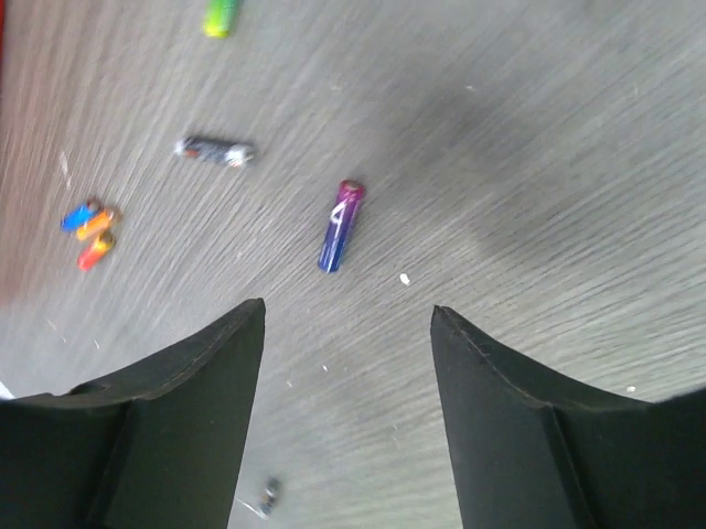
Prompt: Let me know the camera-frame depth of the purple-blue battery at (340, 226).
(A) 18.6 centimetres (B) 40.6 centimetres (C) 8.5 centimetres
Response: A

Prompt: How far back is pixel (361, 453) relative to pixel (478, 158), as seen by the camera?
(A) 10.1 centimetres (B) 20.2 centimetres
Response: A

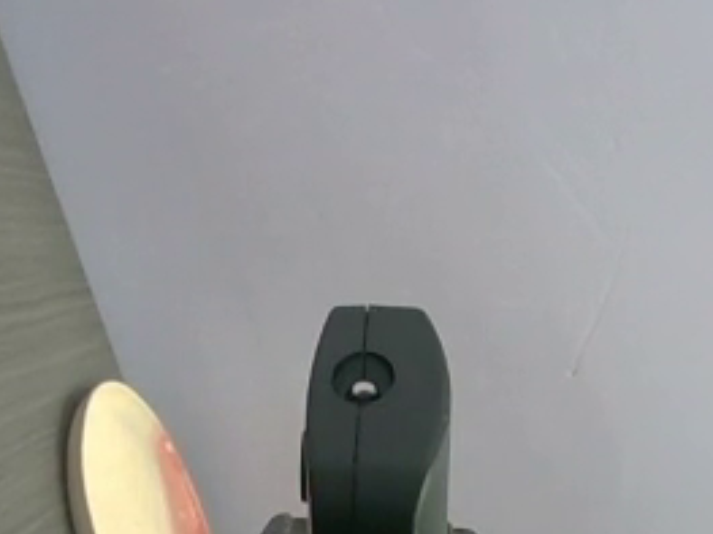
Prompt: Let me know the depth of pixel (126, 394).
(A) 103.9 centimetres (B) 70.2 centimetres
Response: B

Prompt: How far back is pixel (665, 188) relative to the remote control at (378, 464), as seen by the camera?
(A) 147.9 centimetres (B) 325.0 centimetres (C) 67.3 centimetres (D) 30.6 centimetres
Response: C

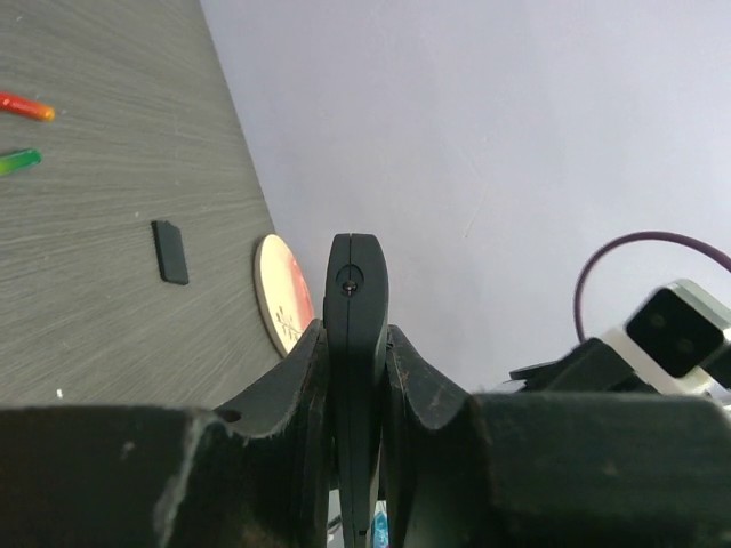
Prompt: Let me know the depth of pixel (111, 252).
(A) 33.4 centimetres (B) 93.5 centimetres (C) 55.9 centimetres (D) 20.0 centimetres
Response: A

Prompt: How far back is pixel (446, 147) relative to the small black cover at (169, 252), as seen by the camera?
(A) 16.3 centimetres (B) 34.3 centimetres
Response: B

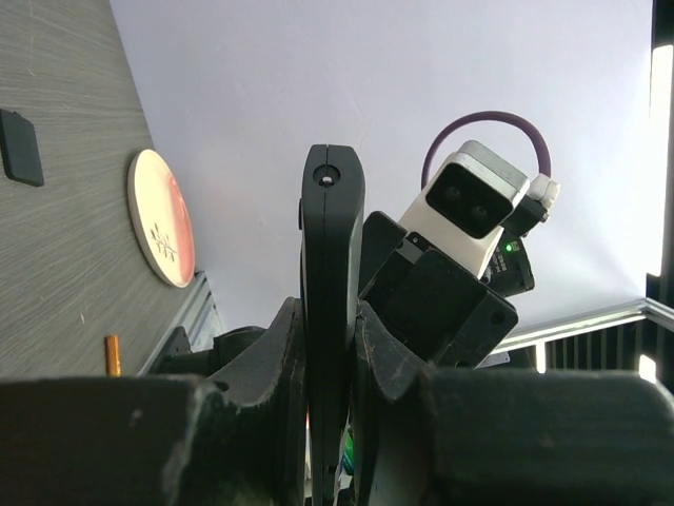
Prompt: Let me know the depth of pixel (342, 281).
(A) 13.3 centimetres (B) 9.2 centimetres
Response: B

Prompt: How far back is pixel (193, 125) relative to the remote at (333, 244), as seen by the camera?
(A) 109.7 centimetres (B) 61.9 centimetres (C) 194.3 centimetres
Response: B

